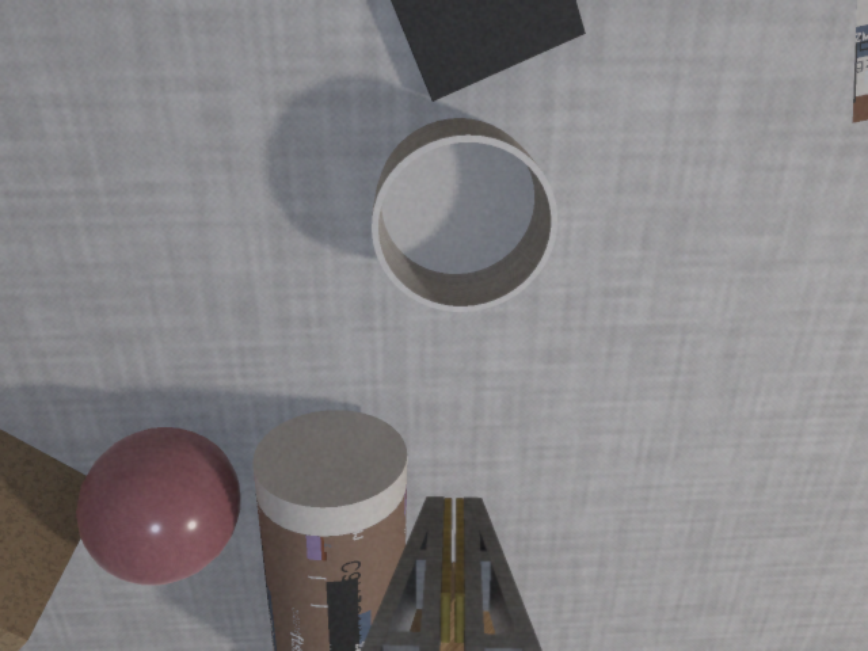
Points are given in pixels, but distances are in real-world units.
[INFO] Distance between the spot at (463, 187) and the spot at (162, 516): 0.18 m
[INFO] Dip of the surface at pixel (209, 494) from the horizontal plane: 66 degrees
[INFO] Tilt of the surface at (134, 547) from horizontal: 12 degrees
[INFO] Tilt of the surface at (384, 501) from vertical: 44 degrees
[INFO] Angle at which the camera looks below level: 61 degrees
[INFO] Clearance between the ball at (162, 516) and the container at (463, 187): 0.11 m
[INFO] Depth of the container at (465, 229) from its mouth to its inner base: 0.03 m
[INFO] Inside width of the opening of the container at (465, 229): 0.06 m
